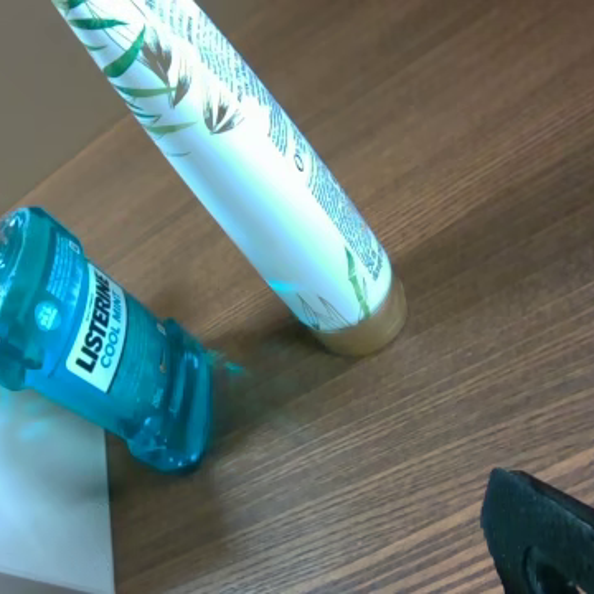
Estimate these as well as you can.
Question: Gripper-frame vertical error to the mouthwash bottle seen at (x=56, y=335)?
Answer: down 2.9 centimetres

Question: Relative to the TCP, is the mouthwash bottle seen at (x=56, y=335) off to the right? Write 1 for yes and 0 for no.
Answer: 0

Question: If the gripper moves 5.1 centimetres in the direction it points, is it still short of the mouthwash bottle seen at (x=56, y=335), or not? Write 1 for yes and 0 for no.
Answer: 1

